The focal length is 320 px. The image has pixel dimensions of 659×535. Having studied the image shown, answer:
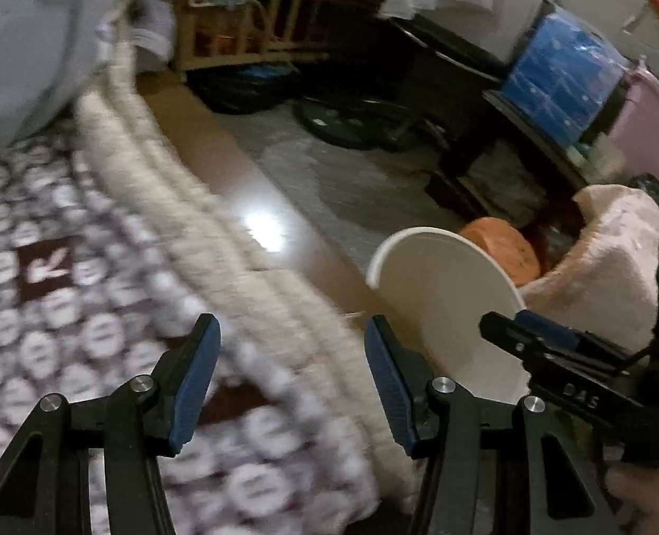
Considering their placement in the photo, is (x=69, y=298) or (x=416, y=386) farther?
(x=69, y=298)

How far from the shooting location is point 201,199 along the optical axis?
0.200 meters

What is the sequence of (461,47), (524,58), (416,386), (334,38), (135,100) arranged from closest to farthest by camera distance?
(416,386) → (135,100) → (524,58) → (461,47) → (334,38)

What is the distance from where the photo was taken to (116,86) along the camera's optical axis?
194 mm

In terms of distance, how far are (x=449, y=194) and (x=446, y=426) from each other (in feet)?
3.572

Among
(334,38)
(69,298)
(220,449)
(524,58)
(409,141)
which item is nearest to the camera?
(220,449)

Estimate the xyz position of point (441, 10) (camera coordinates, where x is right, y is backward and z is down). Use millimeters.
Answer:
(431, -826, -883)

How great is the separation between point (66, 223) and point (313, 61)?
3.809 feet

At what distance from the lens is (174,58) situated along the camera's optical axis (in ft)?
2.405

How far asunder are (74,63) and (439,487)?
0.328m

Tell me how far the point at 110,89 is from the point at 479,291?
523mm

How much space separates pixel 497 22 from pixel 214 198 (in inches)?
45.52

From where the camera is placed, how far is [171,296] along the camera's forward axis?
0.480 feet

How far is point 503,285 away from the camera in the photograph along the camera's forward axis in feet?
1.407

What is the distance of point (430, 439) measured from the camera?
68 mm

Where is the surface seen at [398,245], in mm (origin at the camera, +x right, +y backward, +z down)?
(84, -389, -26)

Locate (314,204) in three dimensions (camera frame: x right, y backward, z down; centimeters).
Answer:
(-4.2, -90.5, -17.7)

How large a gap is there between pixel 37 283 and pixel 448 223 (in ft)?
3.609

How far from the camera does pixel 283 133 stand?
1.042 meters

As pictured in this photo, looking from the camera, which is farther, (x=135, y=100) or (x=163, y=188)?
(x=135, y=100)

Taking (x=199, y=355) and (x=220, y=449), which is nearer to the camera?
(x=199, y=355)

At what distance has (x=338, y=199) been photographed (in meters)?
0.948

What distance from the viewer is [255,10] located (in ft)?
2.429
